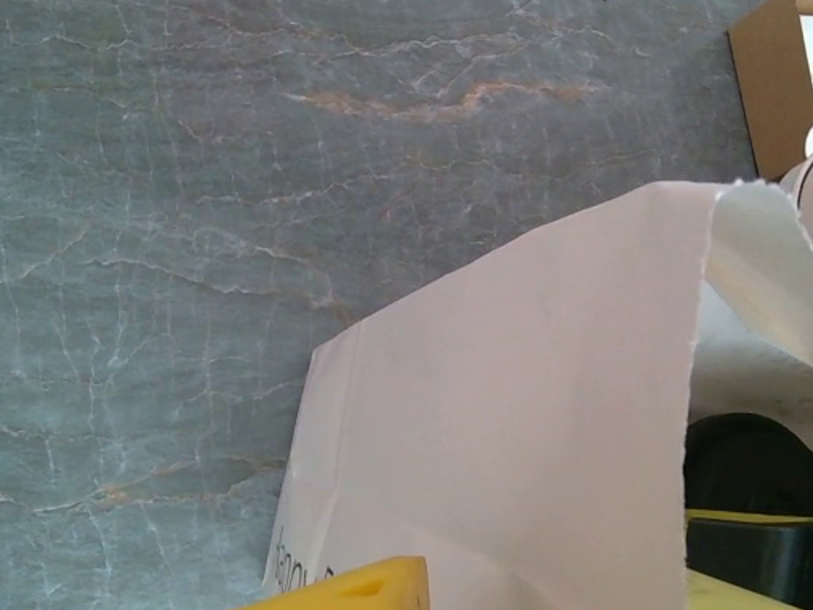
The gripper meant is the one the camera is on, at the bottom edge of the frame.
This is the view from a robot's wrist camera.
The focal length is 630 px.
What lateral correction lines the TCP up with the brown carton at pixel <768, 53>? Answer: right: 16.5 centimetres
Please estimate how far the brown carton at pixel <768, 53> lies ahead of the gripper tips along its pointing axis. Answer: 37.7 centimetres
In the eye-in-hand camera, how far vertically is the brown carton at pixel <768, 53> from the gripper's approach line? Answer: up: 6.9 centimetres
